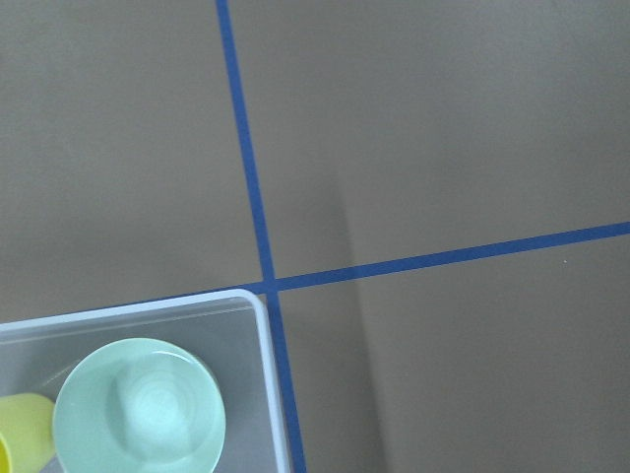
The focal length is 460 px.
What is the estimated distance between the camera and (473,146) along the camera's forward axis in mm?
391

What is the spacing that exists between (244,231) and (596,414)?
32.5 centimetres

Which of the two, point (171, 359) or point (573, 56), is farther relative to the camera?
point (573, 56)

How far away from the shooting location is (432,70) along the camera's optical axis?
0.396 m

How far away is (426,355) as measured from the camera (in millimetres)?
374

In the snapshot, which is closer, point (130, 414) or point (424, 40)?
point (130, 414)

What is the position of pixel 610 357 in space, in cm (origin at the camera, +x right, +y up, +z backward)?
(24.4, -9.8, -37.7)

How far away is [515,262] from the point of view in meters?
0.383

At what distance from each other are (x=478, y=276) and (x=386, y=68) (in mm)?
194

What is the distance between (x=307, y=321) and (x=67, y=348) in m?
0.195

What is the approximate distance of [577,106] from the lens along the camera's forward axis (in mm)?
396

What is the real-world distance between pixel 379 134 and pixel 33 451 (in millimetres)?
348

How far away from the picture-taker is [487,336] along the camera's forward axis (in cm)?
37.7

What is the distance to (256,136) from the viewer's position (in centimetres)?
38.8

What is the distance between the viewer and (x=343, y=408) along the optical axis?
369mm

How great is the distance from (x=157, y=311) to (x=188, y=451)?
0.372 feet

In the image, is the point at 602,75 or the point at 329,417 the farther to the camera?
the point at 602,75

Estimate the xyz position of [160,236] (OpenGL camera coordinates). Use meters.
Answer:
(-0.128, 0.003, -0.378)

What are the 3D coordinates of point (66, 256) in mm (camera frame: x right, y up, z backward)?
(-204, -14, -375)

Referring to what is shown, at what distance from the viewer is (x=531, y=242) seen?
0.384m

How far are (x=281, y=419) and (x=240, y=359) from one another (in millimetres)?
58
